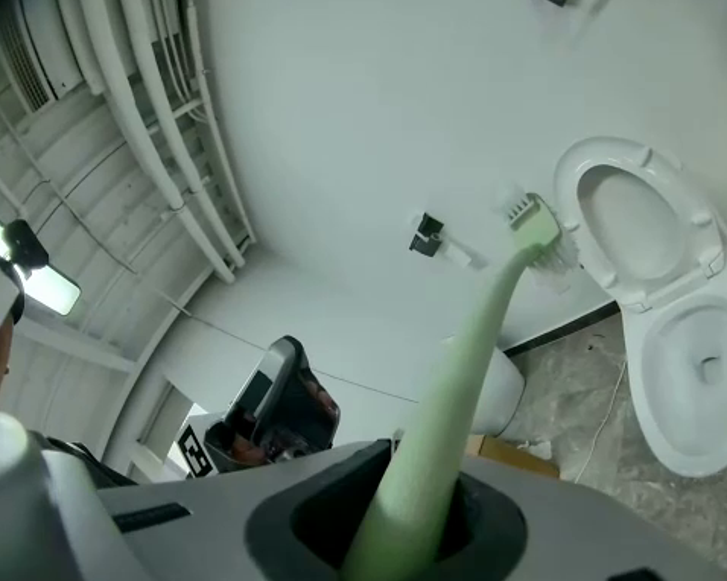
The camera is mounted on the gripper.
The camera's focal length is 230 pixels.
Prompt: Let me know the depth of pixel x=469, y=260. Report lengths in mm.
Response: 1098 millimeters.

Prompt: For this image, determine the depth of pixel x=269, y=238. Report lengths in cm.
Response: I'd estimate 214 centimeters.

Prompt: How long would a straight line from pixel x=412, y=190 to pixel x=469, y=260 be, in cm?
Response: It's about 44 centimeters.

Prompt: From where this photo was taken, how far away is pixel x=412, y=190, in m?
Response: Close to 1.06 meters.

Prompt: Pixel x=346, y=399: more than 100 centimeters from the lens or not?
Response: yes

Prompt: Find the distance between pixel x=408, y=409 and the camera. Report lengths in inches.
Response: Roughly 67 inches.

